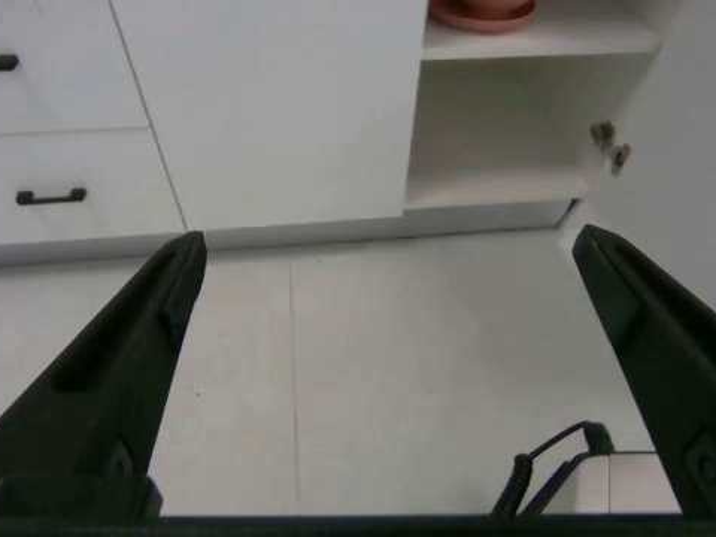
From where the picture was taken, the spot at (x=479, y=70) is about one hundred twenty-three centimetres away.
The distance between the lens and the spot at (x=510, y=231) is one hundred four centimetres.
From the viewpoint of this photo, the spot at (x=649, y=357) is ten centimetres away.
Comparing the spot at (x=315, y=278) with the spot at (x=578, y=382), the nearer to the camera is the spot at (x=578, y=382).
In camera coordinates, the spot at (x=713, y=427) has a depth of eight centimetres.
